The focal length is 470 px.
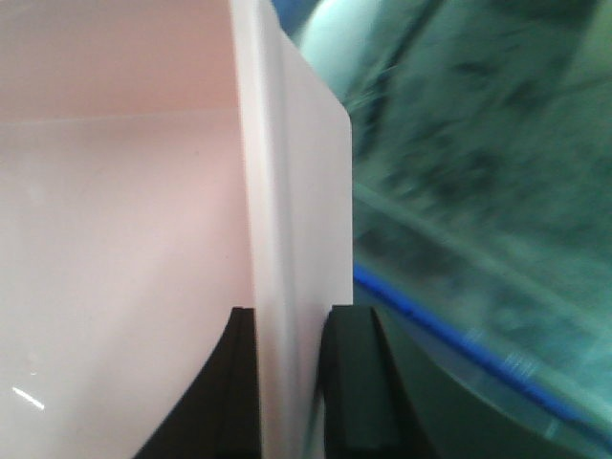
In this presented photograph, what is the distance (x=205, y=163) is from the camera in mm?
196

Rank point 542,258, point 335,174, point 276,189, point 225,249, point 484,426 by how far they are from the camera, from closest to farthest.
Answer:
1. point 484,426
2. point 276,189
3. point 335,174
4. point 225,249
5. point 542,258

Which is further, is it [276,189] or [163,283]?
[163,283]

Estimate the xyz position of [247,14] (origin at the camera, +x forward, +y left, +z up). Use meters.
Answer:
(0.090, 0.011, 0.038)

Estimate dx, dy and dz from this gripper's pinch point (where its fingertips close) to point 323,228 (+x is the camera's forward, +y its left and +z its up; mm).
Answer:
(5, -5, 26)

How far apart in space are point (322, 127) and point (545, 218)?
235mm

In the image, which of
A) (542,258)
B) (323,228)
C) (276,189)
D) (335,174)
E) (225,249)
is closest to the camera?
(276,189)

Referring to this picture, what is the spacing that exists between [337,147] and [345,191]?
0.018 meters

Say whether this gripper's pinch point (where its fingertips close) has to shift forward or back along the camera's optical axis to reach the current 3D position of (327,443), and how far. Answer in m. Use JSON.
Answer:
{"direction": "back", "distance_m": 0.036}

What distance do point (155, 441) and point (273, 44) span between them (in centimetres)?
7.6

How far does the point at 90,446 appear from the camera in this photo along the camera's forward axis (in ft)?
0.667

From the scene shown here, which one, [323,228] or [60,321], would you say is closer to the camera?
[323,228]

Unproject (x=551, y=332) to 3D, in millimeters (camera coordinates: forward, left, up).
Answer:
(272, -140, -67)

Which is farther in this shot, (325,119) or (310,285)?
(325,119)

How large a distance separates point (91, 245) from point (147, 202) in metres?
0.033

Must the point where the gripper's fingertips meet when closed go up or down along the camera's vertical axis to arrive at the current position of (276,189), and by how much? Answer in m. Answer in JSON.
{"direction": "up", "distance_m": 0.035}

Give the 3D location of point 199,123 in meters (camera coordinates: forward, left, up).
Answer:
(0.196, 0.044, 0.037)

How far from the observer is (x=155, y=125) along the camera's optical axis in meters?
0.201

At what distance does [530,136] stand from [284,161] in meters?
0.301

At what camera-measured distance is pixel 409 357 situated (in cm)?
9.1

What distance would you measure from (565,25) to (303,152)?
1.131 ft

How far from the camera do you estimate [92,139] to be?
0.685 ft

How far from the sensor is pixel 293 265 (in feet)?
0.319

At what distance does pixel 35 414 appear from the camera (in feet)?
0.684

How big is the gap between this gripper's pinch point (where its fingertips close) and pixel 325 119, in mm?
64

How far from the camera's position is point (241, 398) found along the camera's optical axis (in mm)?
77

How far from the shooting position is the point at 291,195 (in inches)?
4.03
